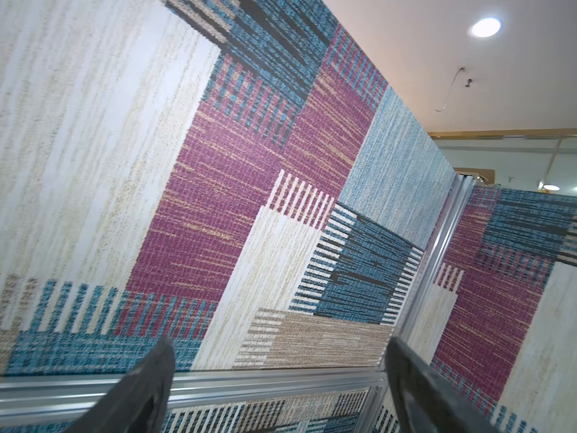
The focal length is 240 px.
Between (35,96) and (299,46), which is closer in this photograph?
(35,96)

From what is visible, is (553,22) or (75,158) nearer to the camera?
(75,158)

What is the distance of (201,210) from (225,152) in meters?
0.078

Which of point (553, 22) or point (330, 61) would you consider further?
point (553, 22)

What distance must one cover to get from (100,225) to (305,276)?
32.6 centimetres

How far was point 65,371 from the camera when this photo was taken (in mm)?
291

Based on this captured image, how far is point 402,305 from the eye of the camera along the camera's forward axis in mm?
692

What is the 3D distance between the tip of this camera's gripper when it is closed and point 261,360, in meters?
0.424

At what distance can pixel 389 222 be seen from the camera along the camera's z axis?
55.5cm

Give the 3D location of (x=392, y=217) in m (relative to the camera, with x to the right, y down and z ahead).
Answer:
(0.232, 0.001, 0.556)

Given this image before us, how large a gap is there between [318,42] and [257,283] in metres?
0.354

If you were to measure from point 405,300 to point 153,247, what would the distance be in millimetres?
653

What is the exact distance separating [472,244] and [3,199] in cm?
85.8

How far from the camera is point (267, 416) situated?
518mm

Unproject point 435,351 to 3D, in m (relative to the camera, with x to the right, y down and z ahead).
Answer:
(0.373, 0.320, 0.640)

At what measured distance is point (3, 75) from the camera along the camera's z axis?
19.9cm

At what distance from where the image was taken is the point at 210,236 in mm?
338

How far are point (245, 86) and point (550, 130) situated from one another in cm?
271.3

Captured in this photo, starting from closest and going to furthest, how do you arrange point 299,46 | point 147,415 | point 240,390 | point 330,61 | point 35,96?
point 147,415 < point 35,96 < point 299,46 < point 330,61 < point 240,390

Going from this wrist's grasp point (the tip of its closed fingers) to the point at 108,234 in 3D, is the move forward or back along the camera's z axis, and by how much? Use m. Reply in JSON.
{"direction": "forward", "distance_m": 0.178}

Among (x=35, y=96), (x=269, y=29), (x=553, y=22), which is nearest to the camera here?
(x=35, y=96)

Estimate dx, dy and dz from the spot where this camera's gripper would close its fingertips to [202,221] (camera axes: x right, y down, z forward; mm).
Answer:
(-114, -43, 230)

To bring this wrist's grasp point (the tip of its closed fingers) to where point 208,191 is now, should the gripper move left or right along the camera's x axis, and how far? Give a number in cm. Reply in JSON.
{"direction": "left", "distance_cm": 10.3}

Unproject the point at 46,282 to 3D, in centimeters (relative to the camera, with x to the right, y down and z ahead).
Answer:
(-26.4, 6.7, 25.5)

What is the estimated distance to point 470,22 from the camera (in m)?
1.398

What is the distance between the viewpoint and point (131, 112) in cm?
25.2

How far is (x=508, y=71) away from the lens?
1614mm
